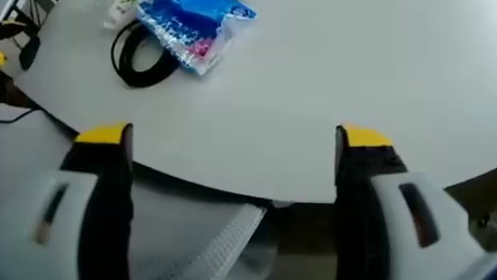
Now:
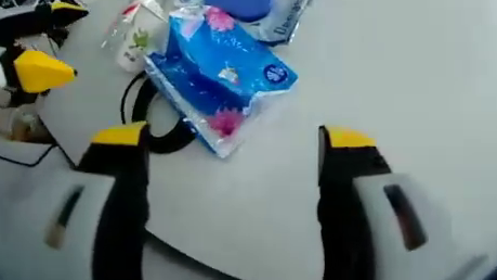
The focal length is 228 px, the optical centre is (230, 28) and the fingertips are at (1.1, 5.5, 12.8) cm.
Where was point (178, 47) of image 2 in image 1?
out of view
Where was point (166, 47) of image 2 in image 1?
out of view
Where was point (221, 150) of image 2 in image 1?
[199, 68]
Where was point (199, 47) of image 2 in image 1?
out of view
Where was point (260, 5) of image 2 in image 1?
out of view
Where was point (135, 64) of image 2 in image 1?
[125, 15]
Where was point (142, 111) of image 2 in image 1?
[129, 55]
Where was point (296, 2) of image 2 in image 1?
out of view
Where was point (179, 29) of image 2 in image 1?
out of view
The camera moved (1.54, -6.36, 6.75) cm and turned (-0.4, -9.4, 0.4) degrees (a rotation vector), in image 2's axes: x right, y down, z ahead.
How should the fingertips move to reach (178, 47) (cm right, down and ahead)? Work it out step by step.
In image 1: out of view, so can't triangulate
Depth: about 22.7 cm
Right of the camera = (x - centre x) * depth / focal length = (178 - 230) * 22.7 / 228 = -5.2 cm
Down from the camera = (y - centre y) * depth / focal length = (47 - 28) * 22.7 / 228 = 1.9 cm
Offset = (right, down, depth) - fingertips = (-5.2, 1.9, 22.7) - (1.1, 5.5, 12.8) = (-6.3, -3.6, 9.9) cm
If I closed now, would that point be between the fingertips? no
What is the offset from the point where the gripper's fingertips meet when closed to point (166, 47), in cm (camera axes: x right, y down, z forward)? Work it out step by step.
In image 1: out of view, so can't triangulate
Depth: about 24.2 cm
Right of the camera: about -7.0 cm
Down from the camera: about 2.1 cm
Offset = (right, down, depth) - fingertips = (-7.0, 2.1, 24.2) - (1.1, 5.5, 12.8) = (-8.1, -3.4, 11.4) cm
If I closed now, would that point be between the fingertips? no
